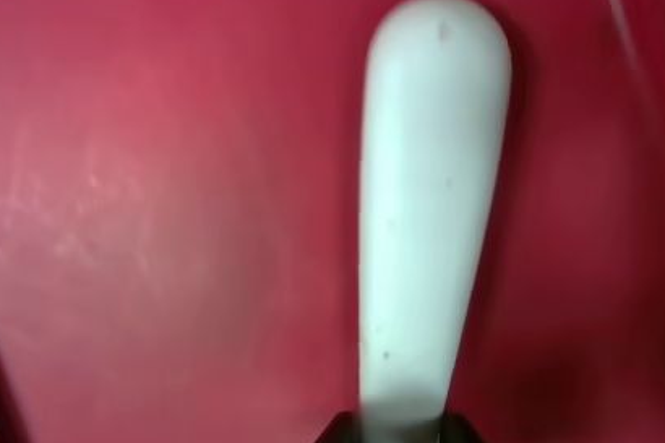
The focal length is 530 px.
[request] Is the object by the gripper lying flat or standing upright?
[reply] Lying flat
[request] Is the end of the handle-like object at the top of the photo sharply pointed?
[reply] No, it's rounded.
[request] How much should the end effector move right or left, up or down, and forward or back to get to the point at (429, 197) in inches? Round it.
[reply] 0 to the right, 2 up, 0 forward
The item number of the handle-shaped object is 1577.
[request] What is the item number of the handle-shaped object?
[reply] Its item number is 1577.
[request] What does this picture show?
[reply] A smooth white object with a rounded end, like a handle, lies on a shiny red surface, with dark gripper tips at the bottom edge.
